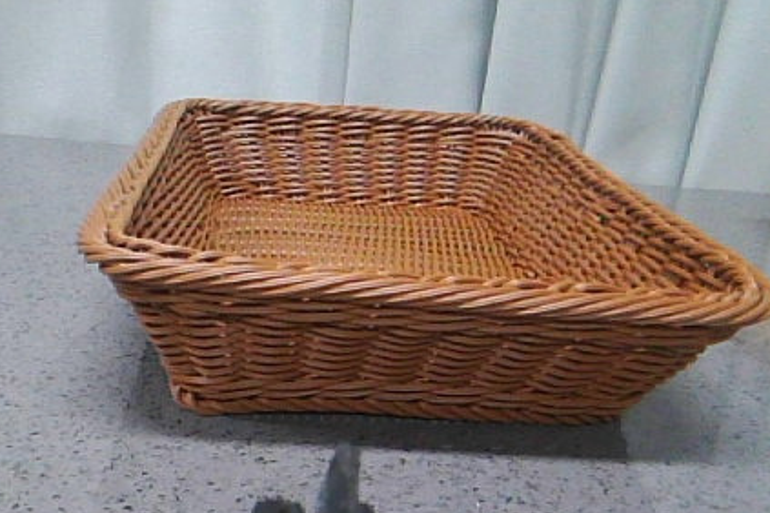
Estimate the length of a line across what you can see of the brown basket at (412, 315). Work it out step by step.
Actual span ≈ 23.6 cm
Edge pixels: (82, 253), (760, 271)
Span in pixels = sqrt((760 - 82)^2 + (271 - 253)^2) = 678 px
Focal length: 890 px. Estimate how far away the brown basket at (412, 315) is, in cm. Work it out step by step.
Depth = focal length * actual span / span in pixels = 890 * 23.6 / 678 = 31.0 cm
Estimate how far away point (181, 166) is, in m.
0.49
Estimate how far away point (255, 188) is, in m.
0.58
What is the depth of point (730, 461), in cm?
32.9
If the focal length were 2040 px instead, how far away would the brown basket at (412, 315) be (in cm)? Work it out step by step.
Depth = focal length * actual span / span in pixels = 2040 * 23.6 / 678 = 71.0 cm
